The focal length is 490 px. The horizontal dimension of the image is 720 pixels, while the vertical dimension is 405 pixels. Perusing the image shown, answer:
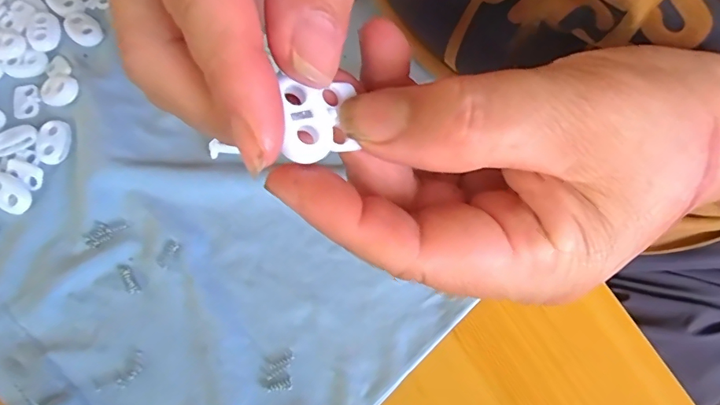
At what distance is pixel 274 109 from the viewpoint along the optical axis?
109 millimetres

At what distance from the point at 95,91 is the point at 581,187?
8.97 inches

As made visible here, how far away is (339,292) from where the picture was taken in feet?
0.725

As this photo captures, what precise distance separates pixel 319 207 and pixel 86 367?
16.3 centimetres

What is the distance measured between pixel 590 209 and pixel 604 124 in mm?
20

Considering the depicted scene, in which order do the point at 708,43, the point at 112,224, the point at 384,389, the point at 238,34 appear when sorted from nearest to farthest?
1. the point at 238,34
2. the point at 708,43
3. the point at 384,389
4. the point at 112,224

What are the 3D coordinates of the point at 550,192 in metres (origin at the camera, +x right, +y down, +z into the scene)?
(0.047, -0.002, 0.119)

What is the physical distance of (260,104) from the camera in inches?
4.24

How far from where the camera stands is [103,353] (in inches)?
8.53

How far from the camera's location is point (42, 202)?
237 millimetres

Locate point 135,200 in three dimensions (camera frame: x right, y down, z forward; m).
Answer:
(-0.105, -0.001, 0.231)

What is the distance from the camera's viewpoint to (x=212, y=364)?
21.1 cm

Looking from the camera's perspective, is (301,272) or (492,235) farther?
(301,272)

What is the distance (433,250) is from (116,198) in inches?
6.89

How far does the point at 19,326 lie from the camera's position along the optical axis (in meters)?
0.220

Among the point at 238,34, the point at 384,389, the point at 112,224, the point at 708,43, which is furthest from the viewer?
the point at 112,224

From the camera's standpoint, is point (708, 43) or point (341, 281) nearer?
point (708, 43)

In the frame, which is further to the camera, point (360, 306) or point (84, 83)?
point (84, 83)

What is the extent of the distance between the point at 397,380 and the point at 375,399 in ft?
0.040

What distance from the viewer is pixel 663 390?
8.19 inches

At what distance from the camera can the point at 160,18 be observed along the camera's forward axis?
118 mm

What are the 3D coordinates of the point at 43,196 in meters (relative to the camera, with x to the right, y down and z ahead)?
(-0.152, -0.003, 0.238)

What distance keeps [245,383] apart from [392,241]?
5.00 inches
